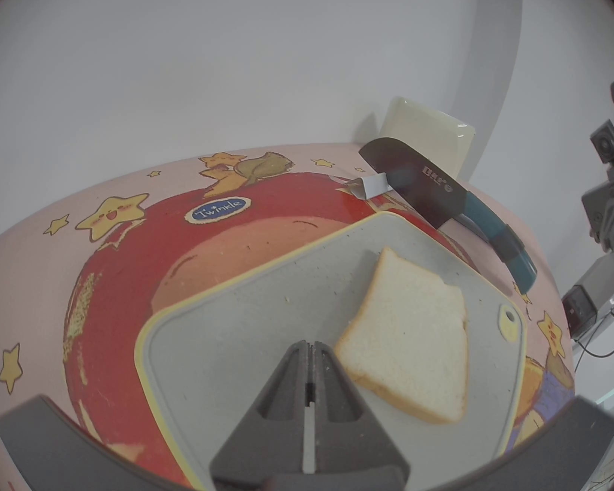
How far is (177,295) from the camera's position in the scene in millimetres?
102

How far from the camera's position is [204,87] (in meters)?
0.21

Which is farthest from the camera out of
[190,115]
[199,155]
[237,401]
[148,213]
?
[199,155]

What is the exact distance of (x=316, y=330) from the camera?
101 mm

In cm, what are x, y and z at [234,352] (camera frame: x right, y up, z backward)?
(-3.5, -5.3, -8.4)

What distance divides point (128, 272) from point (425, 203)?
0.990 feet

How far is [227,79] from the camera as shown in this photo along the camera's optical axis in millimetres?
227

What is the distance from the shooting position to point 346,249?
0.16 metres

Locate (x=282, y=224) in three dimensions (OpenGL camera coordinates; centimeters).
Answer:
(-2.2, 1.8, -17.1)

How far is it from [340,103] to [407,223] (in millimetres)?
377

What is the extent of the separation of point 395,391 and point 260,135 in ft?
1.30

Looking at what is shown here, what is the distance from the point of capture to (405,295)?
0.11 metres

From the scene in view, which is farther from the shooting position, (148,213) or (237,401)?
(148,213)

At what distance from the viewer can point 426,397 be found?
0.230ft

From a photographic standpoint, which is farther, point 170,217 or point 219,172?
point 219,172

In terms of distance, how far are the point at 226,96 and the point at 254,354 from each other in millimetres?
342

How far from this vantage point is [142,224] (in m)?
0.14

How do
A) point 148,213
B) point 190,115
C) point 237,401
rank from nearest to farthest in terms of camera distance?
point 237,401 → point 148,213 → point 190,115

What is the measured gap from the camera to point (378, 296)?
111mm

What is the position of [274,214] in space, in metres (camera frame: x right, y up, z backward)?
(-0.030, 0.029, -0.181)

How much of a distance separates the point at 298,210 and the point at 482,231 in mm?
193

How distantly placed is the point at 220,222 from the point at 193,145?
0.20 m

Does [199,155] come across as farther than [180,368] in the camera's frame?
Yes
